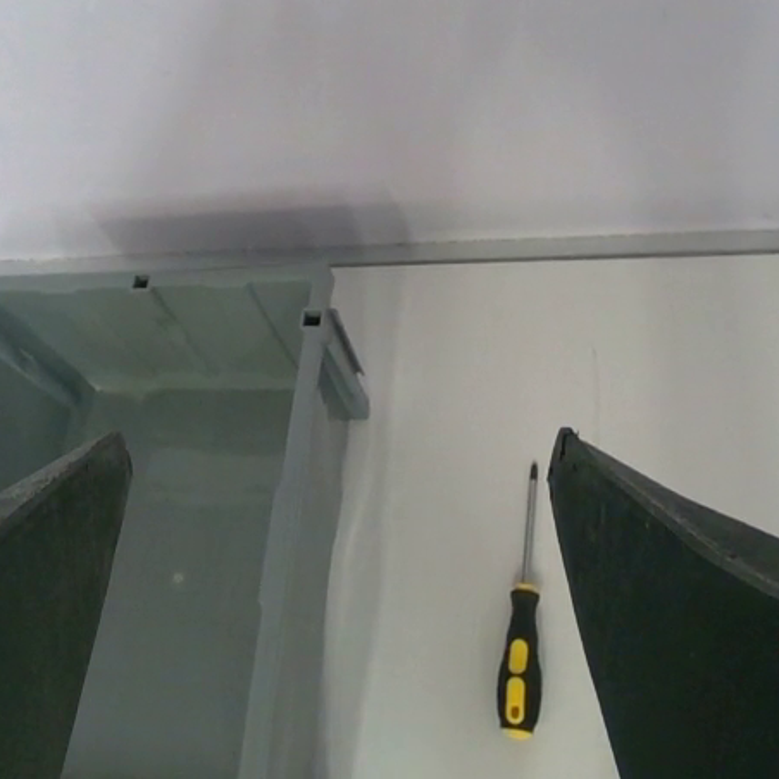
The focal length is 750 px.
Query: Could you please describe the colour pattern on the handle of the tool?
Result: The handle is black with yellow patches and yellow bands at its ends.
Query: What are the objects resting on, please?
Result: A plain white surface
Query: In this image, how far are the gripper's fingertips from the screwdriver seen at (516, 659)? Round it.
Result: 43 centimeters.
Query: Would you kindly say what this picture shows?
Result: A gripper's two dark fingers are seen above a white surface holding an open grey plastic bin and a black and yellow screwdriver.
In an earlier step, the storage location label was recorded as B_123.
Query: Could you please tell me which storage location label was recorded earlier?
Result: B_123
